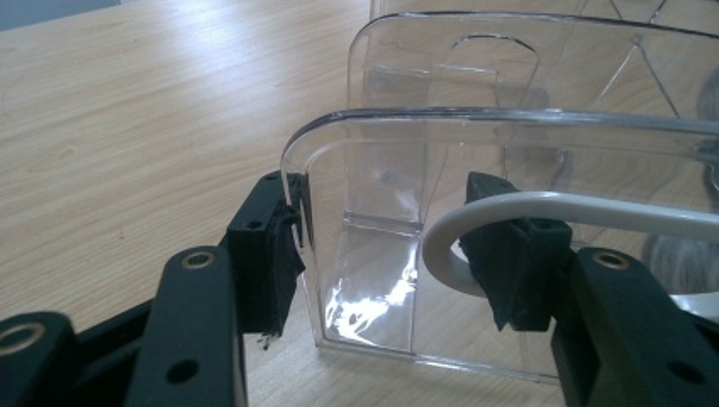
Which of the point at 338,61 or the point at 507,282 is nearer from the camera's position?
the point at 507,282

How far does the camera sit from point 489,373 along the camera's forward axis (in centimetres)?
17.3

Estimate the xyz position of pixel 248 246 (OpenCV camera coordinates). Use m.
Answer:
(-0.024, 0.009, 0.078)

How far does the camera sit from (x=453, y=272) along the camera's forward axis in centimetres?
10.0

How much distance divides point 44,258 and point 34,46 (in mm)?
239

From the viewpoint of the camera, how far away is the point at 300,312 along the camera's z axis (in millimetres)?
188

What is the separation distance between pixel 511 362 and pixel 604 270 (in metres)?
0.13

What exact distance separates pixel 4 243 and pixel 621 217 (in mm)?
291

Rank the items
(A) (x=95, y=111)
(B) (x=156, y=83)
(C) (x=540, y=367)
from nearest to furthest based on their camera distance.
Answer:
(C) (x=540, y=367), (A) (x=95, y=111), (B) (x=156, y=83)

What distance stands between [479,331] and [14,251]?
25.8 centimetres

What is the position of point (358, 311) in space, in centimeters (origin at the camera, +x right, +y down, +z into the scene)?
(0.0, 5.5, 18.9)

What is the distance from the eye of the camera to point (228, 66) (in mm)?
315

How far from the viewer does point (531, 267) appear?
80 mm

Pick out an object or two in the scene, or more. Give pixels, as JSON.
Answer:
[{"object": "white cable", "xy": [585, 211]}]

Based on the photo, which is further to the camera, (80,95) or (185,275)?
(80,95)

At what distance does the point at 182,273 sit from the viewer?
7.1 cm

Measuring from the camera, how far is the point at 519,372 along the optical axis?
0.17m

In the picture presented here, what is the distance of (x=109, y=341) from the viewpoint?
0.07 meters
